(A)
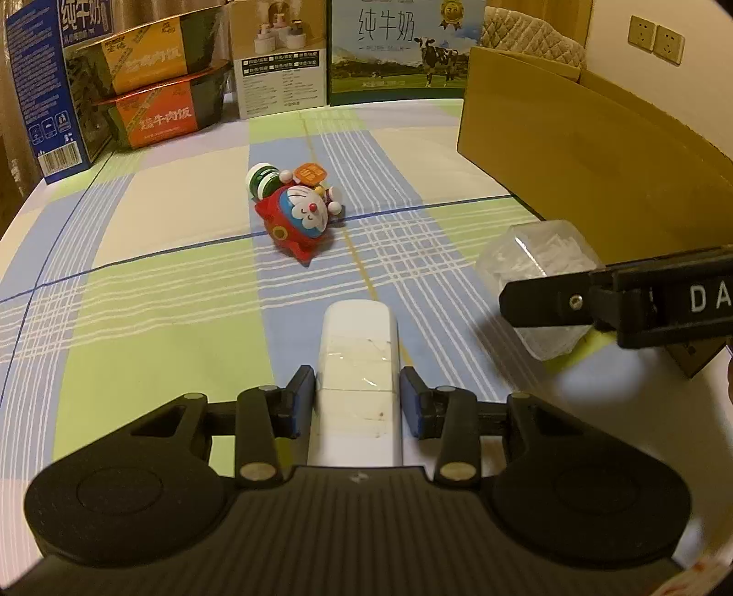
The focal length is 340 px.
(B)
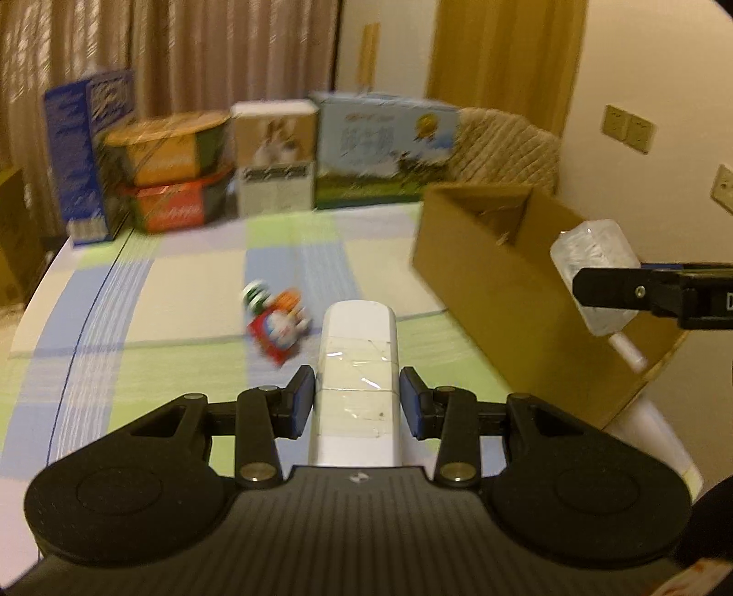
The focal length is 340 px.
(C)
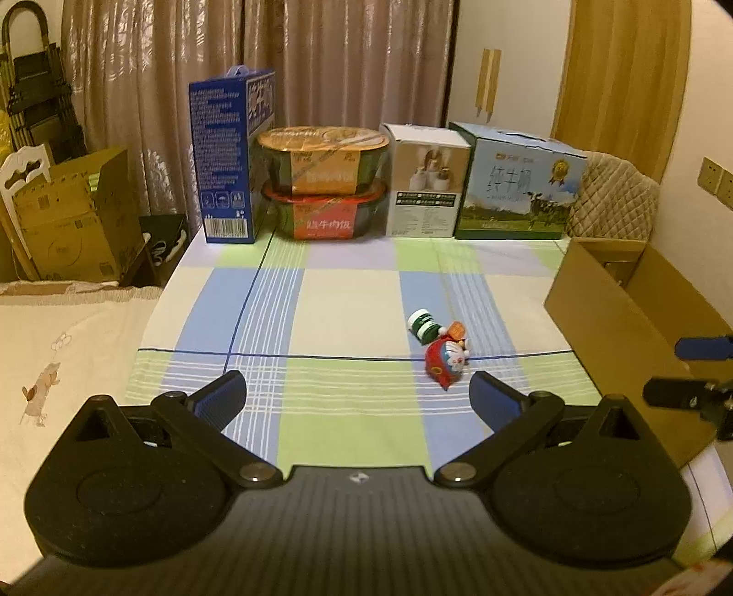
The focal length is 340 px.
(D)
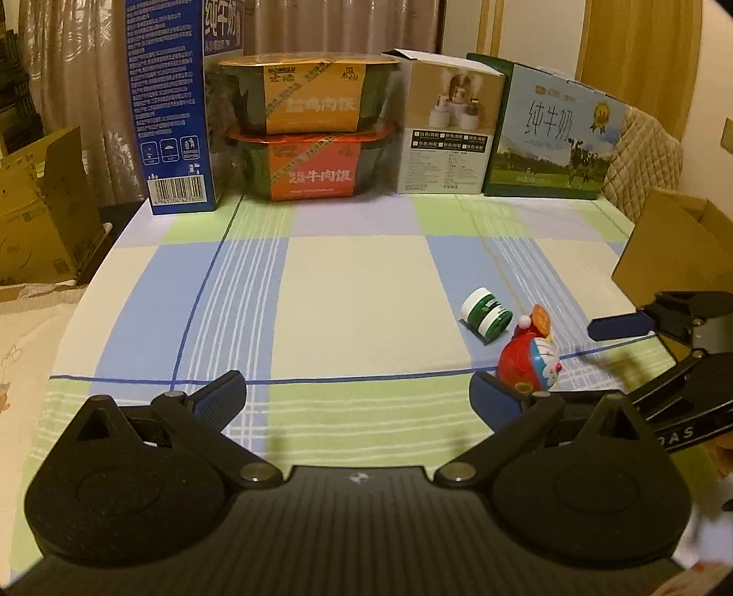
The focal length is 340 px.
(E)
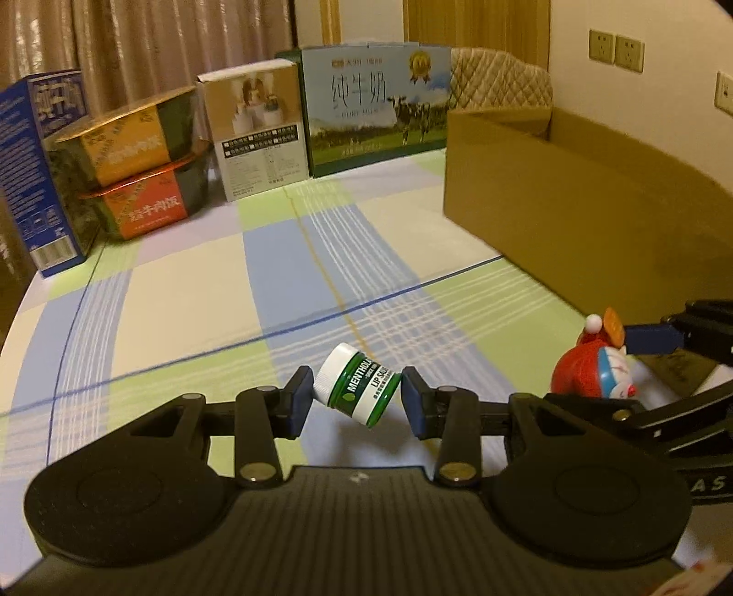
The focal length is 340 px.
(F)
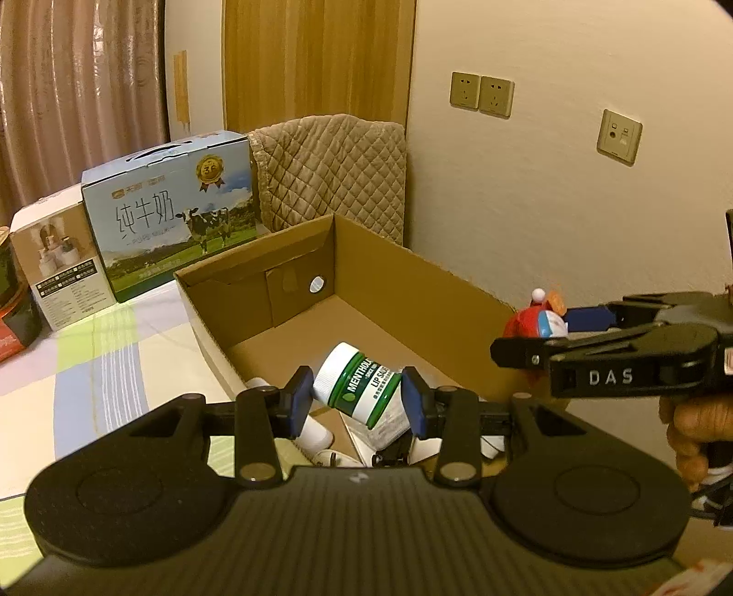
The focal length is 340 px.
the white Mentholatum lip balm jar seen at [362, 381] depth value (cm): 13
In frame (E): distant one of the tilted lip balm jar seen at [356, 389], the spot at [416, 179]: spot at [416, 179]
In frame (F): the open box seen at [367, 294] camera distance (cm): 43
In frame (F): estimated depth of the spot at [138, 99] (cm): 98
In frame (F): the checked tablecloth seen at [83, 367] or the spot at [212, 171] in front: checked tablecloth seen at [83, 367]
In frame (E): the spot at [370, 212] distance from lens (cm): 40
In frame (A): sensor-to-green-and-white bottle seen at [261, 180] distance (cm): 25
